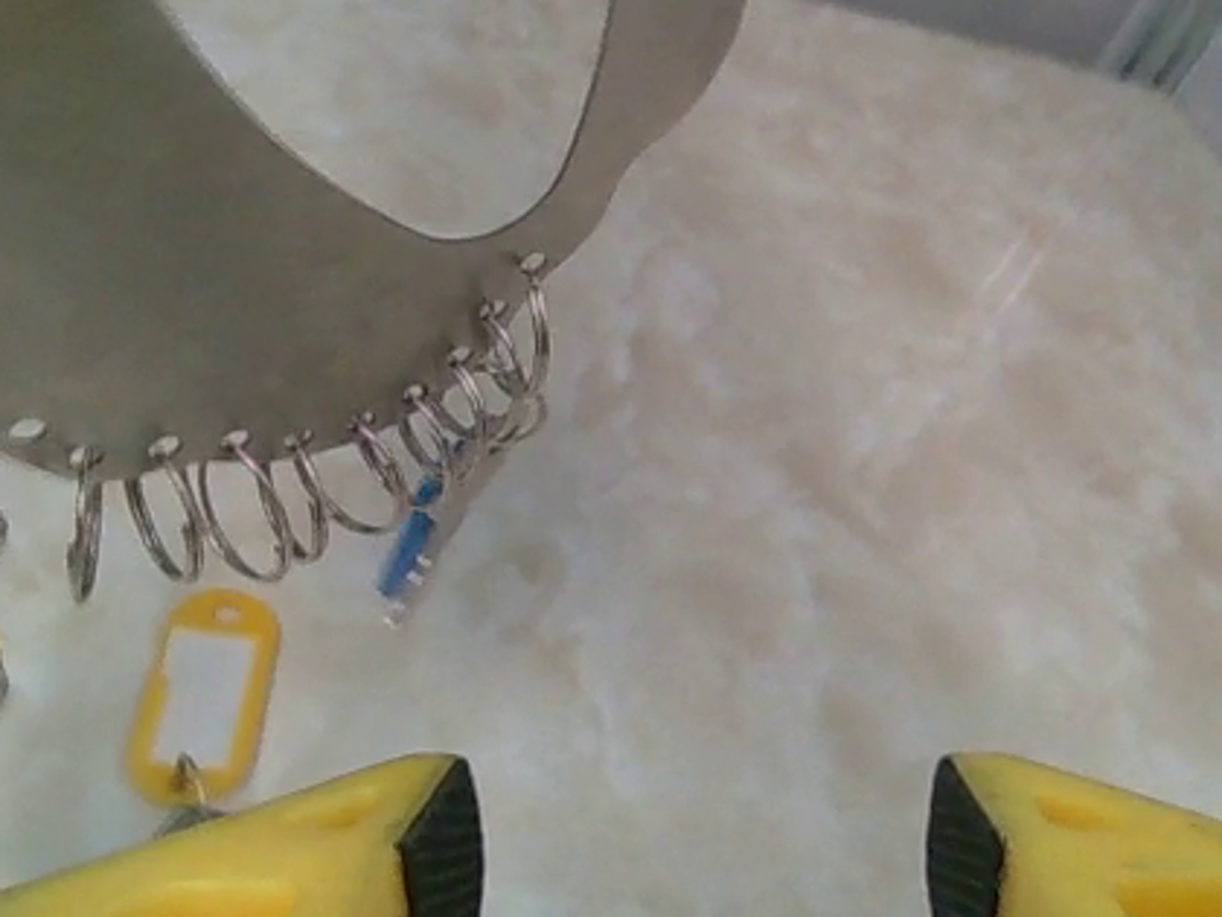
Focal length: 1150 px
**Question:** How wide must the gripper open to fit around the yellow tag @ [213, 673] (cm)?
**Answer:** 2.4

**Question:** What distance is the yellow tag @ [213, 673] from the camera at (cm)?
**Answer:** 23.2

